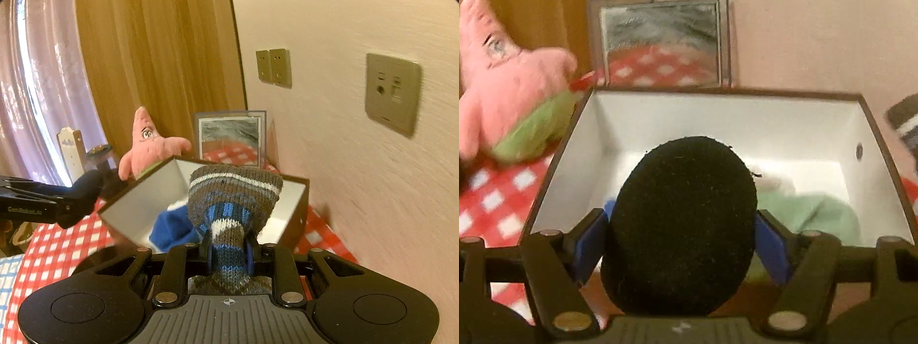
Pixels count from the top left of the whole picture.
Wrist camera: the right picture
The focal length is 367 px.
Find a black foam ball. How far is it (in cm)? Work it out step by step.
Location: (683, 209)
Edge pixels: (608, 220), (753, 232)
Size in the image = sqrt((753 - 608)^2 + (232 - 220)^2) = 145 px
Physical size ≈ 5.8 cm
Distance = focal length * physical size / size in the image = 367 * 5.8 / 145 = 14.7 cm
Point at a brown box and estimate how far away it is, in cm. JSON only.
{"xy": [573, 136], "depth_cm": 38.8}
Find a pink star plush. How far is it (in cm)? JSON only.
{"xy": [504, 82], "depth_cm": 43.6}
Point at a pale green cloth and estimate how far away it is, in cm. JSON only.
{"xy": [818, 214], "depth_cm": 33.9}
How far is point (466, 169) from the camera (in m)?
0.487
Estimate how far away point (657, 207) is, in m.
0.139
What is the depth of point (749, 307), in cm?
26.6
